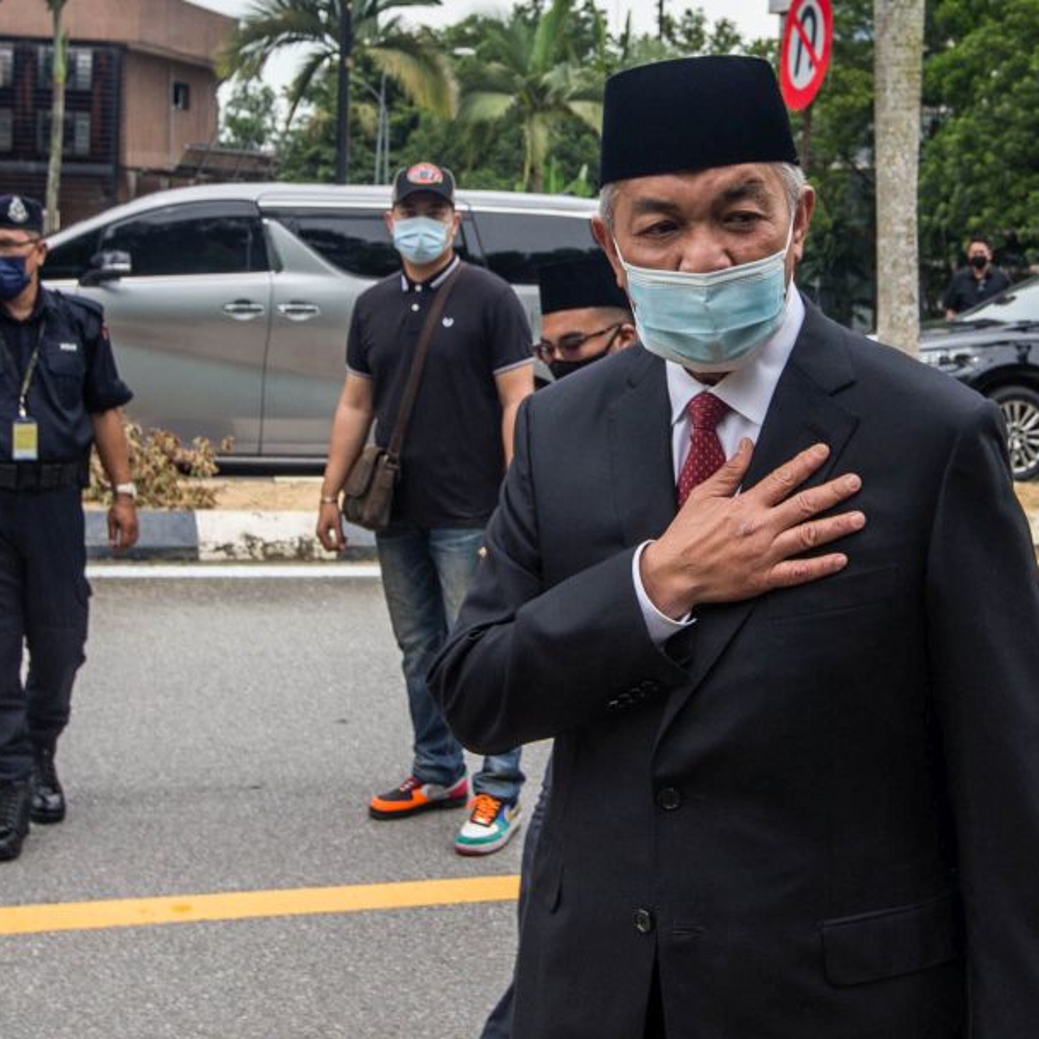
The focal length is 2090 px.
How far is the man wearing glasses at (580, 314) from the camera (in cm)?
505.5
